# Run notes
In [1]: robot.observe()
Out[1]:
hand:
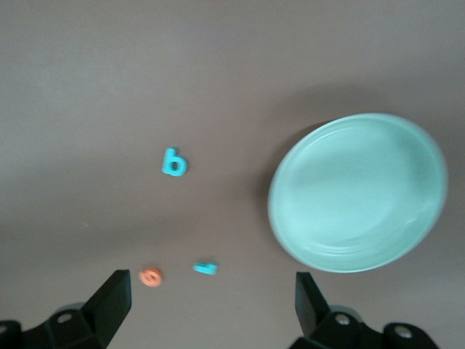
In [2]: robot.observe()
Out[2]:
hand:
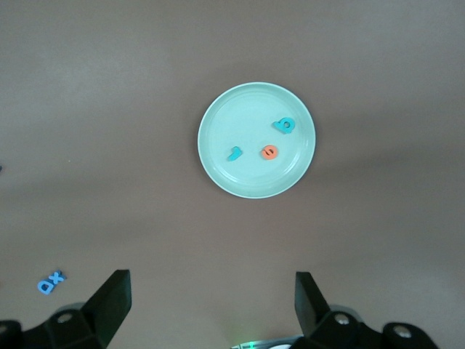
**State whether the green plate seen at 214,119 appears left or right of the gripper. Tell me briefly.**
Left!

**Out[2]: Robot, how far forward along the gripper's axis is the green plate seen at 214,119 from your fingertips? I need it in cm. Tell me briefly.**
33cm more.

